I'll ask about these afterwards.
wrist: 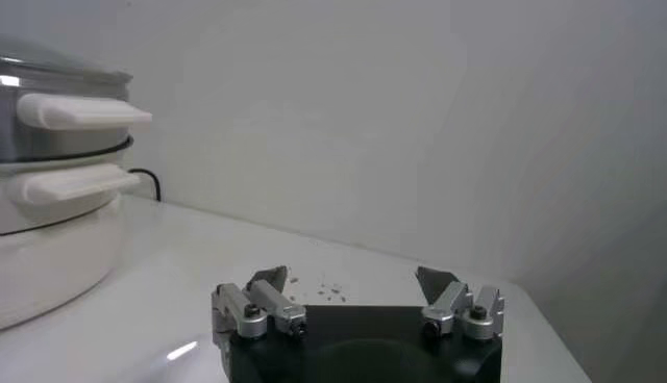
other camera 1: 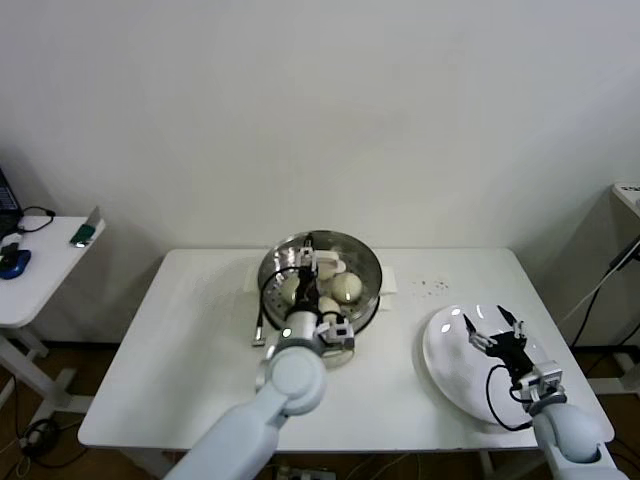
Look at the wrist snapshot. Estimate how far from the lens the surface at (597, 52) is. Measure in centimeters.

45.3

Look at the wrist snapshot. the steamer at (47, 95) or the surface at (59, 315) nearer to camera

steamer at (47, 95)

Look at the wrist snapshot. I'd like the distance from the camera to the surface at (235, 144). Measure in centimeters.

58.0

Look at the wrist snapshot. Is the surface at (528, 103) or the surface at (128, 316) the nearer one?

surface at (128, 316)

